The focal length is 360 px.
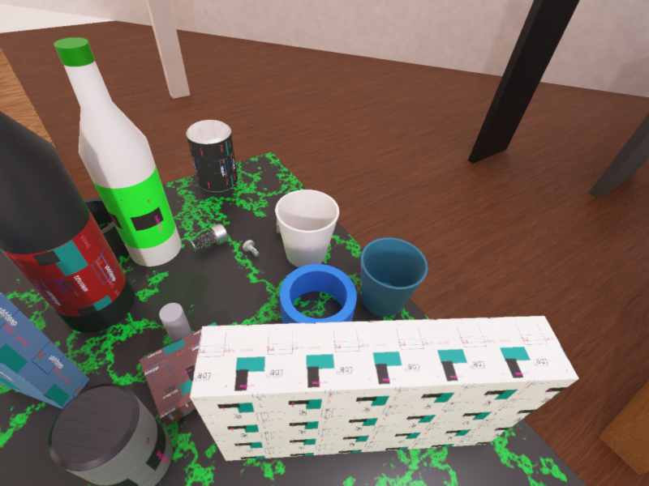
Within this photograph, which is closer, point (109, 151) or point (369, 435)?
point (369, 435)

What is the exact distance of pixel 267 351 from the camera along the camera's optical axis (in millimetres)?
277

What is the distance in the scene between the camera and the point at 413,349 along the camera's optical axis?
0.285m

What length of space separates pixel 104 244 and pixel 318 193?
0.945 ft

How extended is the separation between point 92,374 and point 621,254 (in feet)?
7.721

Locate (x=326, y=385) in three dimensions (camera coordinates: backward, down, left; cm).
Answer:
(-26.2, 10.2, -0.1)

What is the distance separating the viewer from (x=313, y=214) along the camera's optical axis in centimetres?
57.4

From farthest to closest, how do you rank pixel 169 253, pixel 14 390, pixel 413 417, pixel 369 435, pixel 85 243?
1. pixel 169 253
2. pixel 14 390
3. pixel 85 243
4. pixel 369 435
5. pixel 413 417

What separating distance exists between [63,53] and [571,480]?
67.9 cm

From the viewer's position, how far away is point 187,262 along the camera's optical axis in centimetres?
56.1

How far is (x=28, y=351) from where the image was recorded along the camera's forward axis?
342 mm

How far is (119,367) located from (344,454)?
287 millimetres

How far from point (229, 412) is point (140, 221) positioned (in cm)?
31.5

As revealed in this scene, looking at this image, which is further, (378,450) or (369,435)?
(378,450)

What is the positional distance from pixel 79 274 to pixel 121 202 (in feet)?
0.341

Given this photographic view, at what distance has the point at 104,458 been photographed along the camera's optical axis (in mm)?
276

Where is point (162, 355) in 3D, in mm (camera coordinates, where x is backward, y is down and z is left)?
(-429, 133, 191)

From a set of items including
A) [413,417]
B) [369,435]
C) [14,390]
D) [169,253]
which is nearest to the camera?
[413,417]

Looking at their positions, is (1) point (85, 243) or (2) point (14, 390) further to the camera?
(2) point (14, 390)

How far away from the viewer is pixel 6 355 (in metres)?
0.322

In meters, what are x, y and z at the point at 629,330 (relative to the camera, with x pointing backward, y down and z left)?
(-1.593, 0.382, -1.333)

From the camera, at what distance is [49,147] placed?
34.3 cm

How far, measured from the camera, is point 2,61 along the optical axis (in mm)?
1835
